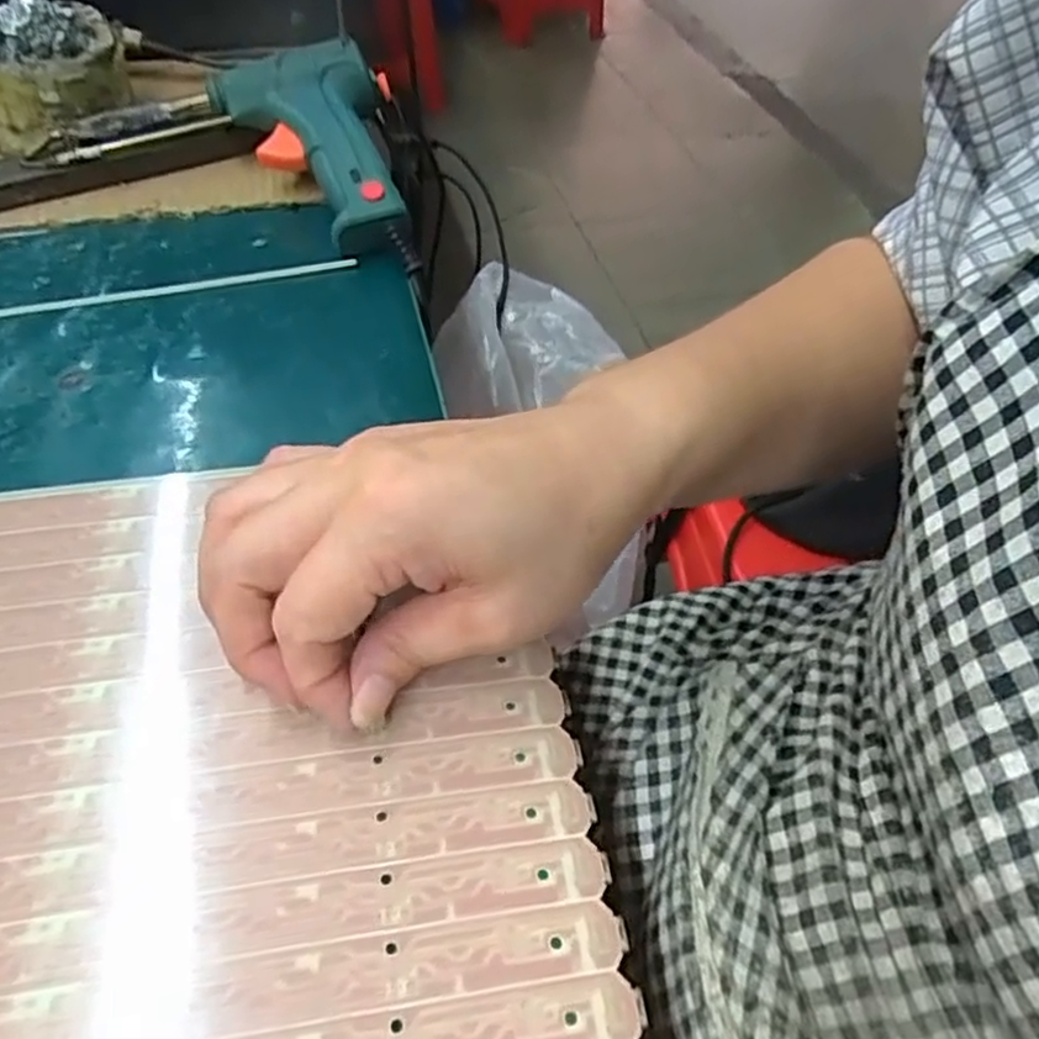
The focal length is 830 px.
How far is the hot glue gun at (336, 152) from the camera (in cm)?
45.1
